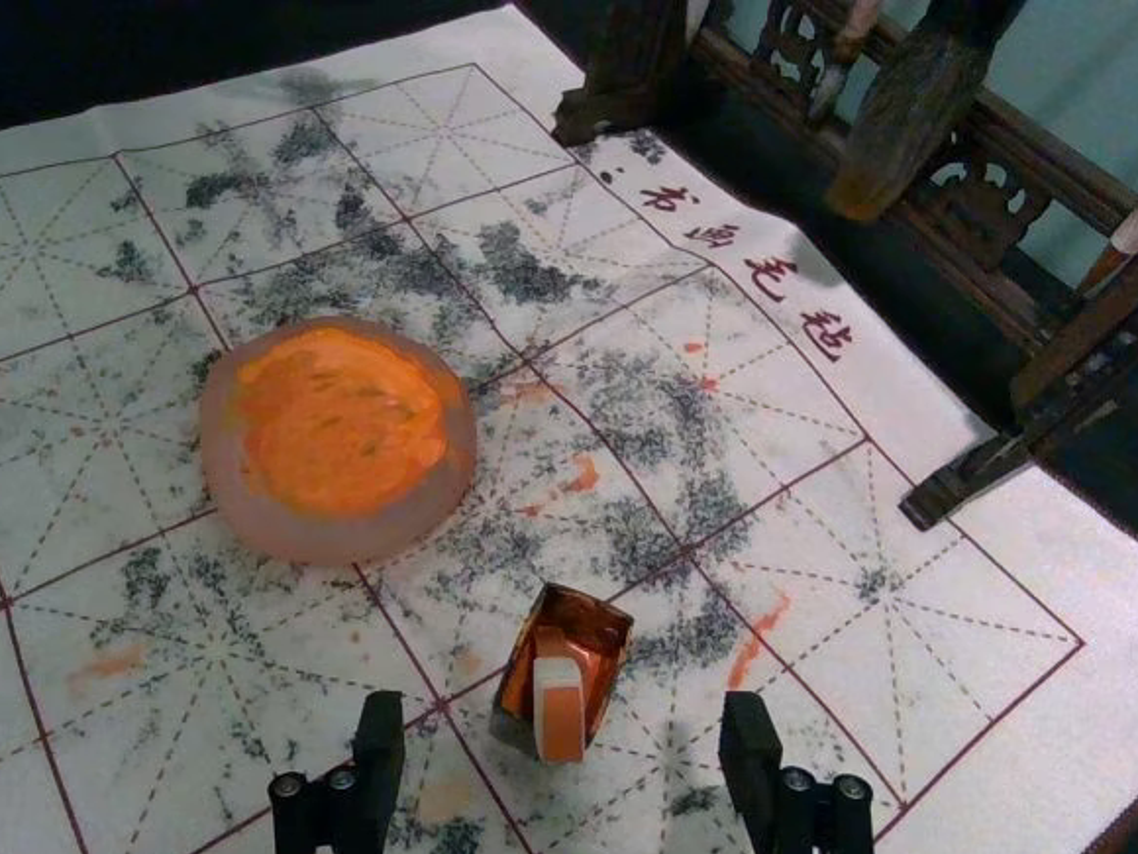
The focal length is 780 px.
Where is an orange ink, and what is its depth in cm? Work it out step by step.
Location: (342, 413)
Endpoints: (244, 422), (442, 422)
Apparent size = 442 - 244 = 198 px
Real size ≈ 6.8 cm
Distance from the camera = focal length × real size / apparent size = 780 × 6.8 / 198 = 26.8 cm
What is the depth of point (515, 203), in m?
0.364
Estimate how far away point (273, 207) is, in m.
0.346
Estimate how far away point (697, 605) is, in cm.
25.7
